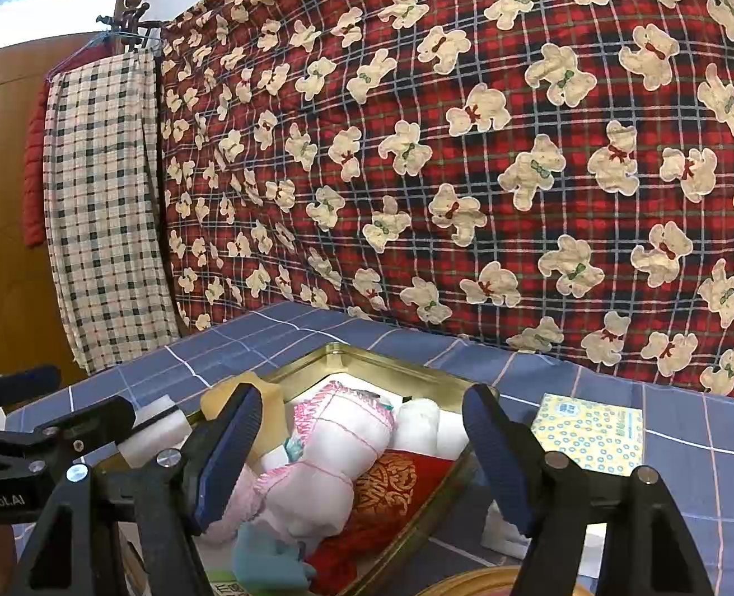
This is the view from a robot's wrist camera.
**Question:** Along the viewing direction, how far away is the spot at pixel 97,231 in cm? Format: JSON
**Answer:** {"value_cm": 74.7}

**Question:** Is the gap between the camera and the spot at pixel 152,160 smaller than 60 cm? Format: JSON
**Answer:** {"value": false}

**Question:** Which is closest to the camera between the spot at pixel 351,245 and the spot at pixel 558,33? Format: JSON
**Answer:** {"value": "spot at pixel 558,33"}

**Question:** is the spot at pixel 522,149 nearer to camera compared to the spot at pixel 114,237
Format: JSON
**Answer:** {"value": true}

